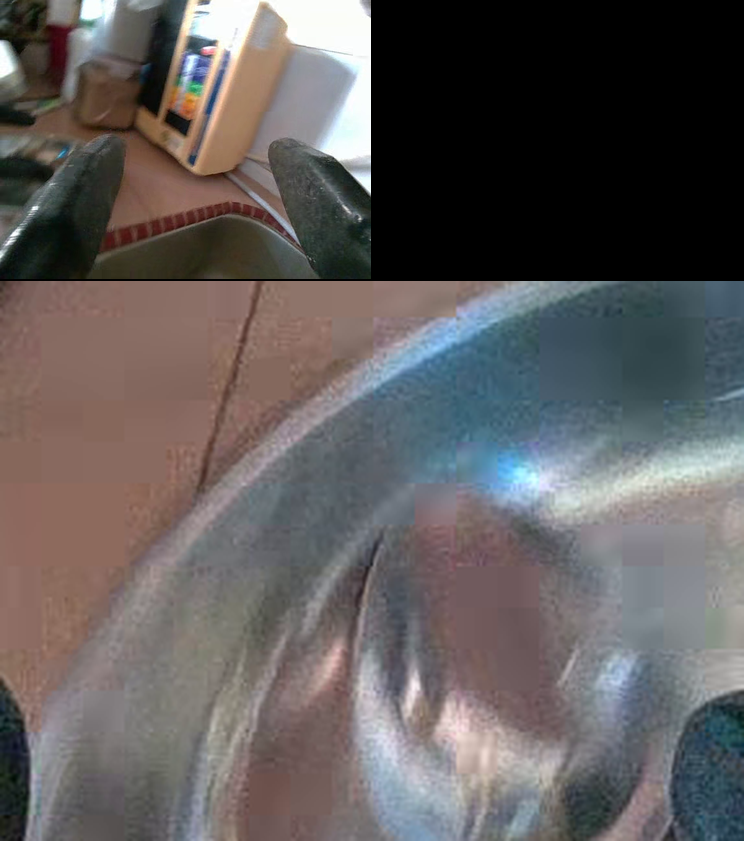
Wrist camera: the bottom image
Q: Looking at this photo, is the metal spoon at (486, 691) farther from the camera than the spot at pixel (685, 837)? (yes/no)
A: Yes
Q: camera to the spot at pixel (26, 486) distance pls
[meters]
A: Roughly 0.236 m
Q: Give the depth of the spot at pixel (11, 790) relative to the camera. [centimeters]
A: Roughly 9.0 cm
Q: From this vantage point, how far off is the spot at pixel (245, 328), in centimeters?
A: Roughly 24.2 cm
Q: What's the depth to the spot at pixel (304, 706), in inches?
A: Roughly 6.2 in
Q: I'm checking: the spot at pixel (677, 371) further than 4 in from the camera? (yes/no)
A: Yes
